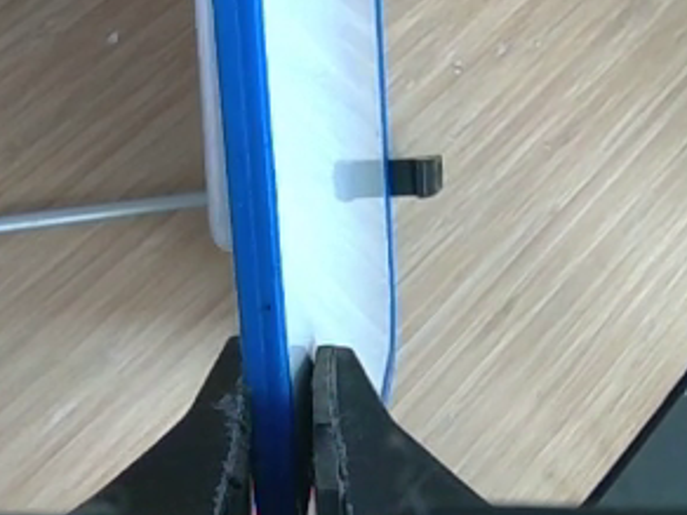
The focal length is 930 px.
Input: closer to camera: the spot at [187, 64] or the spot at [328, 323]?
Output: The spot at [328, 323]
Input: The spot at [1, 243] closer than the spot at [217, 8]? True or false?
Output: False
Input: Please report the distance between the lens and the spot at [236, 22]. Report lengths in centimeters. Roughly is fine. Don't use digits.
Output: Eleven centimetres
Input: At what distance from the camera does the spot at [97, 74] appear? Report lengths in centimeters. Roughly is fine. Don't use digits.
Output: Twenty-eight centimetres
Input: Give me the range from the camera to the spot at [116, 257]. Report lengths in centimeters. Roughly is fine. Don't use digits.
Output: Twenty-nine centimetres
